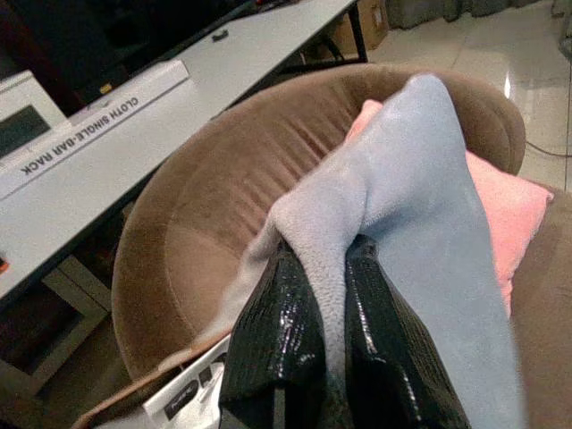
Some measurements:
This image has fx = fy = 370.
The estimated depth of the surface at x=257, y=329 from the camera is 2.5in.
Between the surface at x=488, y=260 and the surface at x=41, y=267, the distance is 24.3in.
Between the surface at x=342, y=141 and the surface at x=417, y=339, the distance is 28.0in.
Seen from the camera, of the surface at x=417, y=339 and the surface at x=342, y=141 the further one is the surface at x=342, y=141.
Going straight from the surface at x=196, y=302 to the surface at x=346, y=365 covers 17.1in.
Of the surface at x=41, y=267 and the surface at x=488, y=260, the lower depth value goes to the surface at x=488, y=260.
